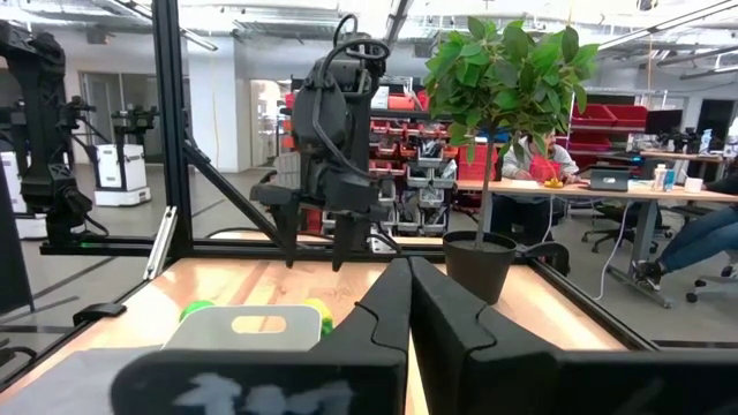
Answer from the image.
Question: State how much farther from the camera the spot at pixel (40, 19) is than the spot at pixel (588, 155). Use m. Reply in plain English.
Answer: 0.88 m farther.

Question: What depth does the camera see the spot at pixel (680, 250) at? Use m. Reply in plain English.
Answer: Looks like 2.60 m.

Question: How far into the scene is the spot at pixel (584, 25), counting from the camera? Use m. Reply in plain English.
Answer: The spot at pixel (584, 25) sits about 4.43 m away.

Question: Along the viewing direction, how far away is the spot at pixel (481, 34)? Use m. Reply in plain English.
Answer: 0.47 m from the camera.

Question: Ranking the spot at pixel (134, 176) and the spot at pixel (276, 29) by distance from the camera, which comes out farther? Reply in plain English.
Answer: The spot at pixel (276, 29) is deeper.

